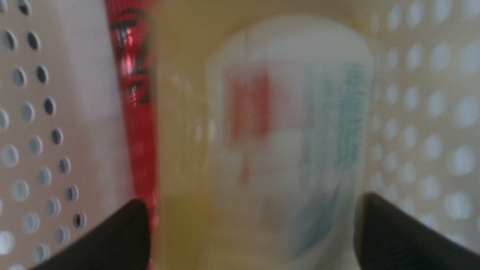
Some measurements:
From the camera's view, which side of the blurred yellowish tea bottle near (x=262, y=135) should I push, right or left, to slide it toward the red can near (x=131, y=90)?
right
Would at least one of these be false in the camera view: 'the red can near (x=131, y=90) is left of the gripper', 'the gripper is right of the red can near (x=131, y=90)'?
no
